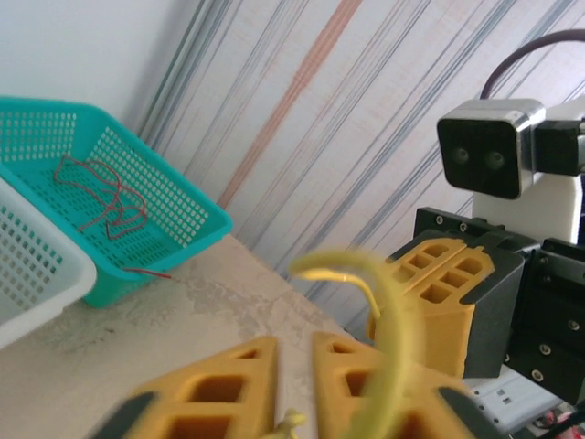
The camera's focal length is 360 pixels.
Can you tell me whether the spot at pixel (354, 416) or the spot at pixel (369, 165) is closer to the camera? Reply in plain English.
The spot at pixel (354, 416), it seems.
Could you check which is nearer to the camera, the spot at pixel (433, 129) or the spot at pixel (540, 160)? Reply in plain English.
I'd say the spot at pixel (540, 160).
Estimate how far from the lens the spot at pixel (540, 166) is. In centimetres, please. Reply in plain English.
Estimated at 16.1 cm.
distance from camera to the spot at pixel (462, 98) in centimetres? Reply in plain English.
Maybe 64.3 cm.
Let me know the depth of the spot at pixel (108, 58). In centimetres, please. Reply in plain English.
Estimated at 70.5 cm.
